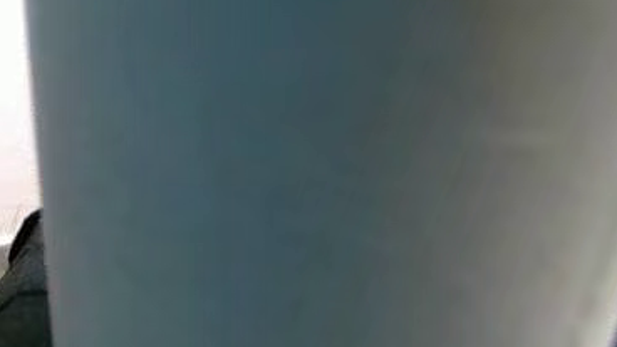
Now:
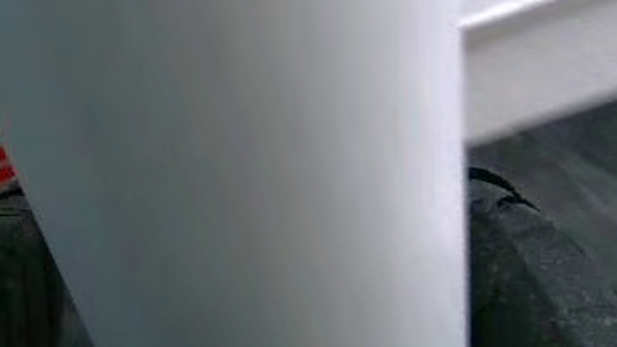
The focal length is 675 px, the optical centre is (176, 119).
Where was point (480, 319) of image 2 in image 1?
on the gripper
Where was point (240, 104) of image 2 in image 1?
out of view
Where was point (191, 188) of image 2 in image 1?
out of view
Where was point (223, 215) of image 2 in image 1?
out of view
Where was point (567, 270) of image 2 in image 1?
on the gripper
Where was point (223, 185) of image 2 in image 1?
out of view
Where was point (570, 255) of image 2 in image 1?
on the gripper
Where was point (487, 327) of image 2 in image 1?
on the gripper
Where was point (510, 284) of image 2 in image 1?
on the gripper
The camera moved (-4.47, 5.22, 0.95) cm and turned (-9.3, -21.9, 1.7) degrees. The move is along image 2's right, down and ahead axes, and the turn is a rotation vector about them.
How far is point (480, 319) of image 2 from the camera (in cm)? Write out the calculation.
Same point in image 1: it moves with the camera, so can't triangulate
Depth by eye ≈ 7.2 cm
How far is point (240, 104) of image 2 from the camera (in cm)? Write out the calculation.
Same point in image 1: out of view, so can't triangulate
Depth by eye ≈ 5.3 cm
